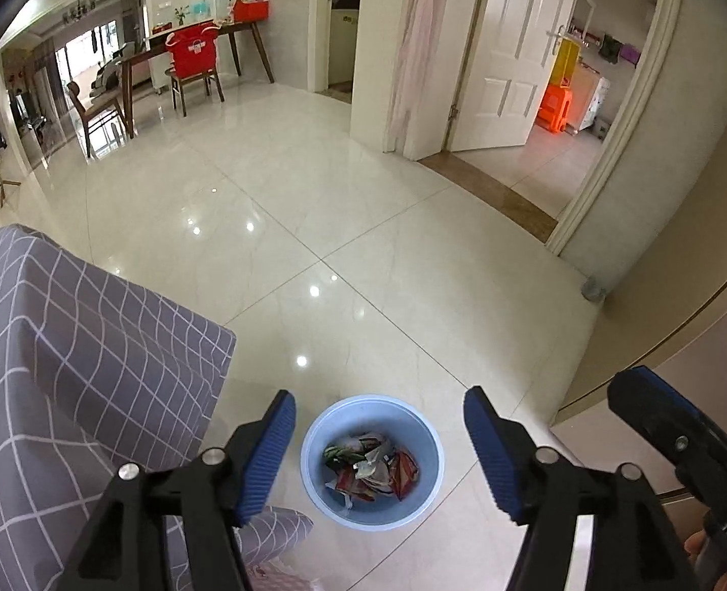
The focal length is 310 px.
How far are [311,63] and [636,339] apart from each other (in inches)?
104.74

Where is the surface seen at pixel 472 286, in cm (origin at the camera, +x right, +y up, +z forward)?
(36.9, 3.4, 102.0)

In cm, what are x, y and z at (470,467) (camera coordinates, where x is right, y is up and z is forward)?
(26.8, -43.3, 66.8)

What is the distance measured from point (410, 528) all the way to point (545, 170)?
206.3cm

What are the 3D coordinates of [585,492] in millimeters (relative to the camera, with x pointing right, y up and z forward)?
(59, -52, 55)

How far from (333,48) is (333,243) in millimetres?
2026

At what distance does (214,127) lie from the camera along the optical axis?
1760 mm

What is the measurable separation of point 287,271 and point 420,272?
17.29 inches

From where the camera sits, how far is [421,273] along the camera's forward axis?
1038mm

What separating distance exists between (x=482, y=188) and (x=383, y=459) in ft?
4.35

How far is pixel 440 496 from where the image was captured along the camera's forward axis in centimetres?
62.3

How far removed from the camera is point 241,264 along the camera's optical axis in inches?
39.90

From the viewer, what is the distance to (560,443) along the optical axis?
0.69 meters

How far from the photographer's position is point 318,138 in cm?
160.5

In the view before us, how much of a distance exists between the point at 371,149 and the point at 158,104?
2.63 meters

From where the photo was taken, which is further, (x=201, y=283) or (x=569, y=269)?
(x=569, y=269)

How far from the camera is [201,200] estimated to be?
1.23m

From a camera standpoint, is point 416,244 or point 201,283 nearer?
point 201,283

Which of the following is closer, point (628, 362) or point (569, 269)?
point (628, 362)

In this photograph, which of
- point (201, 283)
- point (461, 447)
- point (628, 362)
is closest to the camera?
point (628, 362)

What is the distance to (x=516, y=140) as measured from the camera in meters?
1.76

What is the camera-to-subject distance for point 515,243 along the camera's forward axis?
117.9 centimetres

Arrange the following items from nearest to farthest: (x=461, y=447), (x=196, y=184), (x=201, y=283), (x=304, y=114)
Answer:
(x=461, y=447) → (x=201, y=283) → (x=196, y=184) → (x=304, y=114)
